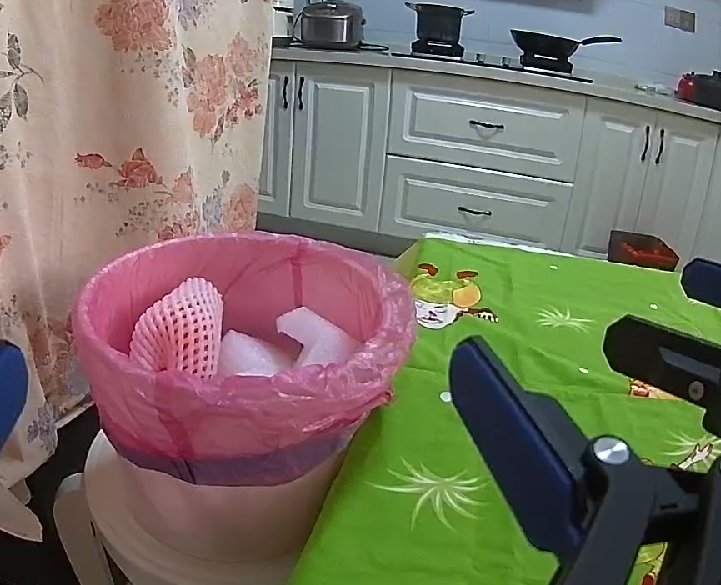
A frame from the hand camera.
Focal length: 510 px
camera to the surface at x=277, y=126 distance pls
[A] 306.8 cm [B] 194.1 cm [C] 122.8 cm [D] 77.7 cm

[B] 194.1 cm

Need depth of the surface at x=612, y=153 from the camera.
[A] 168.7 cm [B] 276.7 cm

[A] 168.7 cm

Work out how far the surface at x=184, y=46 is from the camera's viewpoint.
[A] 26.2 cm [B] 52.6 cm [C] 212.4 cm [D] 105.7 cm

[B] 52.6 cm

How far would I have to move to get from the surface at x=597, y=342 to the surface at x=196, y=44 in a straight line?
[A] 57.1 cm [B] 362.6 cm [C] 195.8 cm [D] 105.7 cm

[A] 57.1 cm

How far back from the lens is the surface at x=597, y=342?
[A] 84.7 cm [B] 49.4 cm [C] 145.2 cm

[B] 49.4 cm

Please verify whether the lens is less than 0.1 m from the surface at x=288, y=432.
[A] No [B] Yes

[A] No

